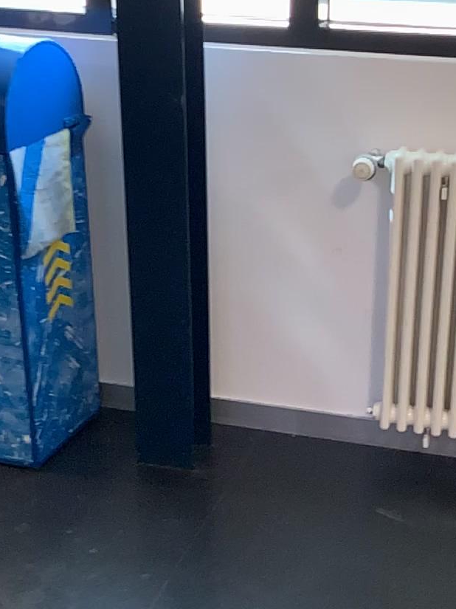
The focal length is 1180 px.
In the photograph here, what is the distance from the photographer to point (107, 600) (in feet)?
8.44

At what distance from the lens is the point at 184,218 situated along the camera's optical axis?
9.45 feet

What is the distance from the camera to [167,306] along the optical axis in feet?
9.69

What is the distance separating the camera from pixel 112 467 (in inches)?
123

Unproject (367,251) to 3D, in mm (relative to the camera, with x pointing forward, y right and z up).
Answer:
(3020, 357, 136)

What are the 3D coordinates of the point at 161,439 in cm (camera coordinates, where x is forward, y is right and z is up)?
(307, -17, -35)

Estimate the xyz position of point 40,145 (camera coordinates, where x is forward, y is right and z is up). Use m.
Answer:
(2.99, -0.47, 0.39)

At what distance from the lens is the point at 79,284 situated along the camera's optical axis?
3213 millimetres

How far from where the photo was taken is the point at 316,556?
2729mm

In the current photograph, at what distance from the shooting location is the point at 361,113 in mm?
2914

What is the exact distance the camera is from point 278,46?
9.62ft

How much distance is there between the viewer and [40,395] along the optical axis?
318cm
